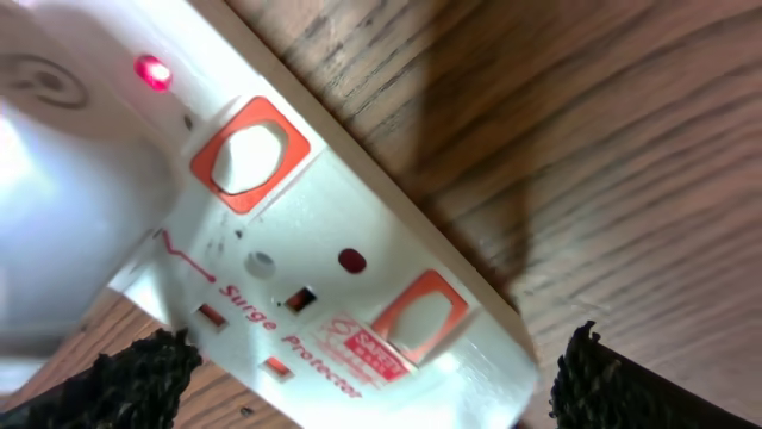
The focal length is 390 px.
Check whether the bulky white plug sits less than 200 mm away from the jaw tips. Format: JSON
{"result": true}
What distance lies between the small red light and the tips of the gripper, in mm? Format: JSON
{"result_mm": 78}
